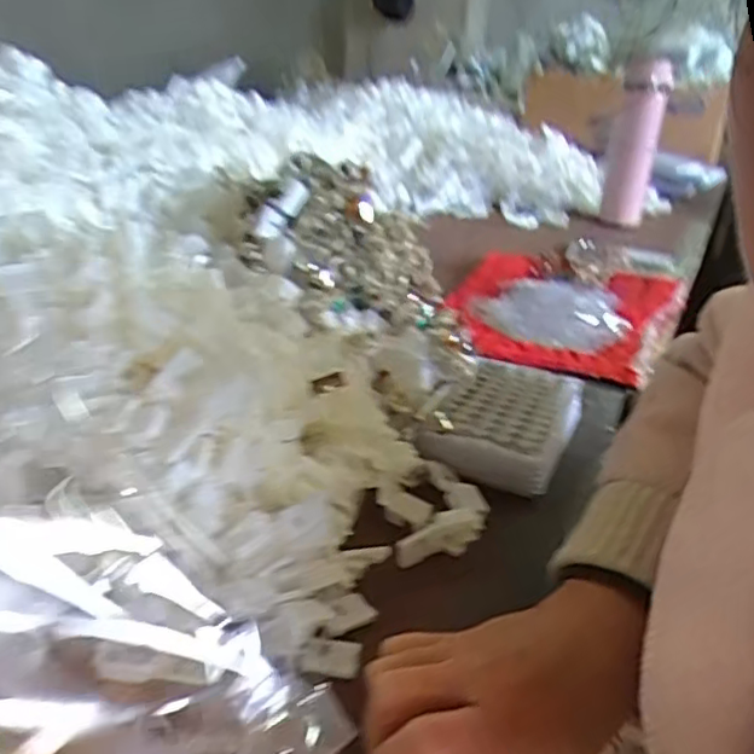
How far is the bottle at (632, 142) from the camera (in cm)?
108.5
